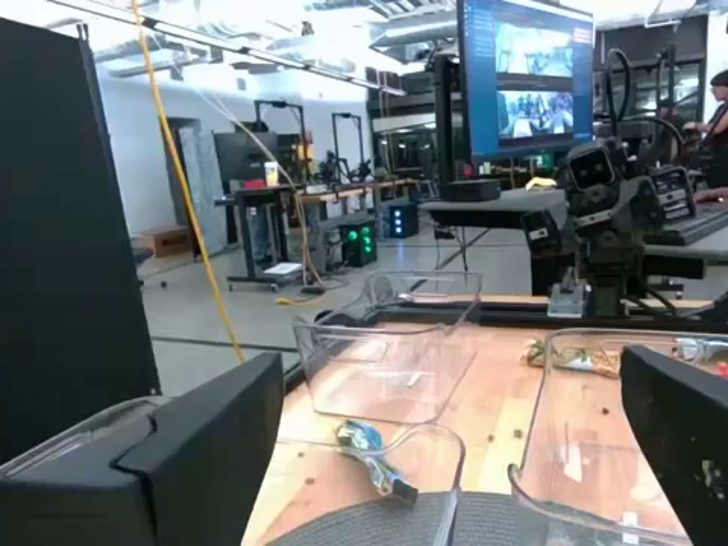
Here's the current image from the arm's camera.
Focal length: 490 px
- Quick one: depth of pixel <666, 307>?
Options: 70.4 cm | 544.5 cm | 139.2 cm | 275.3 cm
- 70.4 cm
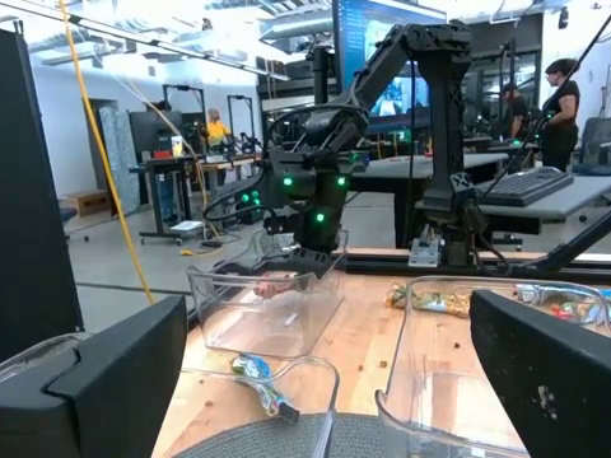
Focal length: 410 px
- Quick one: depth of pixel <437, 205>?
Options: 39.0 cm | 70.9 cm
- 70.9 cm
